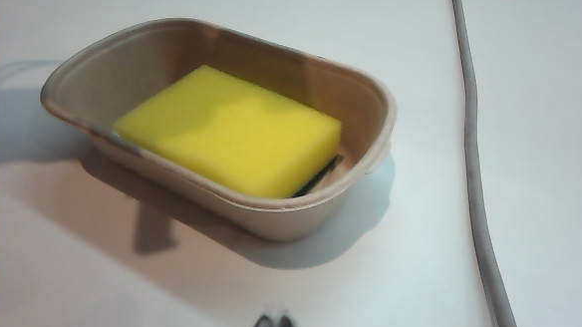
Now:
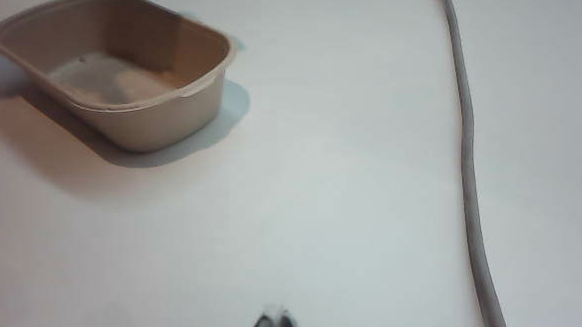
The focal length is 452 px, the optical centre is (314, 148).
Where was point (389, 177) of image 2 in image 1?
[393, 155]
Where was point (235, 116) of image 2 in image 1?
hidden
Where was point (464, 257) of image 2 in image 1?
[467, 232]
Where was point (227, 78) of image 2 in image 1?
hidden
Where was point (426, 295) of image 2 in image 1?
[430, 268]
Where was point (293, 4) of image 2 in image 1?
out of view
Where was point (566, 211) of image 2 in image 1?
[567, 187]
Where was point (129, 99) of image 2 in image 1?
hidden
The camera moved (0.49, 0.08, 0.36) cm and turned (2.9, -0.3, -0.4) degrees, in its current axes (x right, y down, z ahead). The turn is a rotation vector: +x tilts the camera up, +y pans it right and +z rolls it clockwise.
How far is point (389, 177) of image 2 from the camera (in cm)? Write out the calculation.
Same point in image 1: (393, 155)
Lens distortion: small
Corrected for the turn = (393, 155) rotated by (-2.9, 0.3, 0.4) degrees = (395, 178)
Disparity in x = 395 − 389 = 6 px, too small to triangulate
Depth by eye ≈ 27.9 cm
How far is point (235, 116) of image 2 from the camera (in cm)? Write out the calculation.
Same point in image 1: hidden, so can't triangulate
Depth by eye ≈ 32.8 cm
